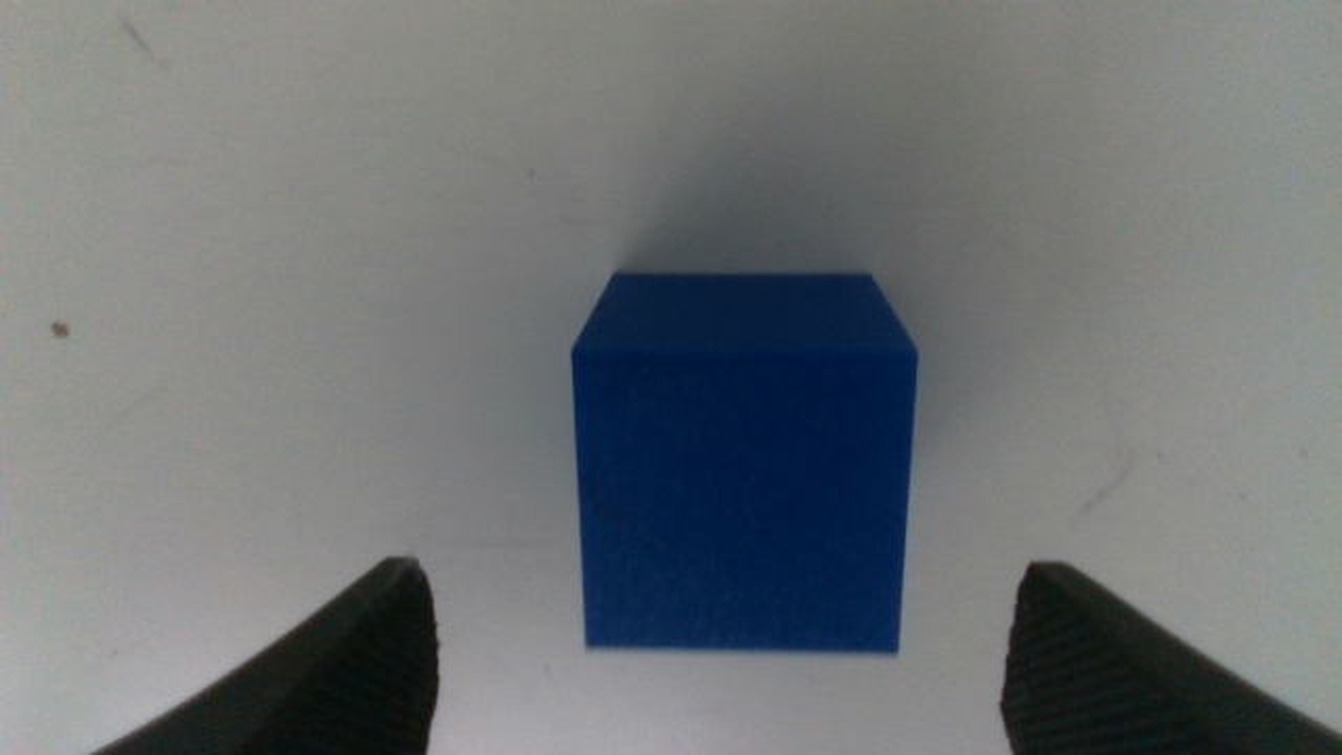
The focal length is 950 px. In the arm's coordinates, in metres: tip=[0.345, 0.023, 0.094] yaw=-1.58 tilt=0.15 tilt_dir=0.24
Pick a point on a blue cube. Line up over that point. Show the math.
Blue cube: pixel (745, 462)
Spot straight below the gripper: (714, 562)
Offset right in the image ≈ 0.004 m
Offset up in the image ≈ 0.016 m
Image right, in the arm's axes = (cos(yaw), sin(yaw)) = (cos(-1.58), sin(-1.58)) = (-0.009, -1.000)
Image up, in the arm's axes = (-sin(yaw), cos(yaw)) = (1.000, -0.009)
Move = offset right × image right + offset up × image up = 0.004 × (-0.009, -1.000) + 0.016 × (1.000, -0.009) = (0.016, -0.004) m
Target = tip + move = (0.345, 0.023) + (0.016, -0.004) = (0.361, 0.019) m
Length of the move = √(0.016² + (-0.004)²) = 0.016 m
Lined up to begin with (within 0.02 m)? 0.016 < 0.02, so yes
